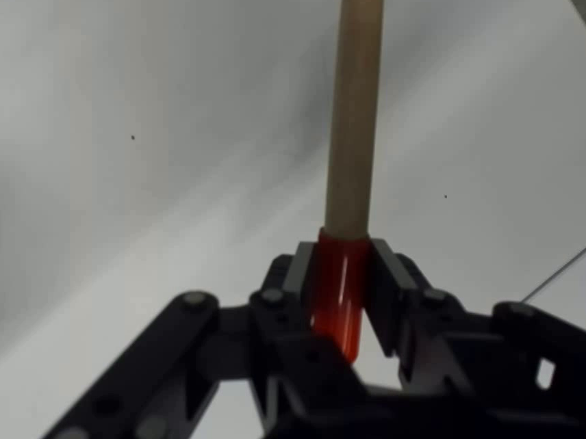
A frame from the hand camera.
Q: At what distance from the camera does the spot at pixel <244, 344> appear?
A: 11.3 cm
Q: Work out how far the spot at pixel <174, 370> is from the spot at pixel <244, 344>.
A: 2.1 cm
Q: If I'm looking through this camera, how far away is the spot at pixel <209, 86>?
A: 23.6 cm
Q: Depth of the spot at pixel <87, 193> from the viewer?
A: 23.7 cm
